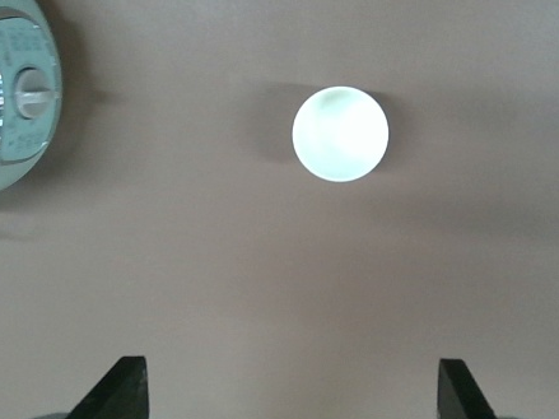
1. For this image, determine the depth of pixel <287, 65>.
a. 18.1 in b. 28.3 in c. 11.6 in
a
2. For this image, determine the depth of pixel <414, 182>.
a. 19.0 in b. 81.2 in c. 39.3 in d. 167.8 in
a
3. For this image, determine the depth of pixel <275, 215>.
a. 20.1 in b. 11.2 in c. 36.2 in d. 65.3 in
a
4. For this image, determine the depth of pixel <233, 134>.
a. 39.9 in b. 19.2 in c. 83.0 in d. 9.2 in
b
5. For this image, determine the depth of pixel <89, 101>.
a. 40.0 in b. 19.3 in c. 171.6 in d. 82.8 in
b
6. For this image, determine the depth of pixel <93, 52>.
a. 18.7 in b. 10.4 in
a
